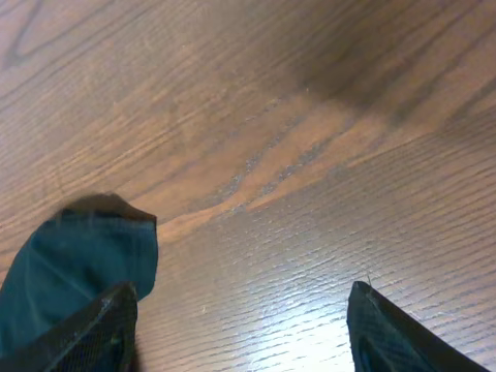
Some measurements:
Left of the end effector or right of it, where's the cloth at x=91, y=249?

left

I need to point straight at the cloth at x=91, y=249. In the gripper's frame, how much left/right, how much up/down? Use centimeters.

left 13.5 centimeters; down 10.4 centimeters

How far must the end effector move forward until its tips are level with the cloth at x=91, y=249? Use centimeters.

17.1 centimeters

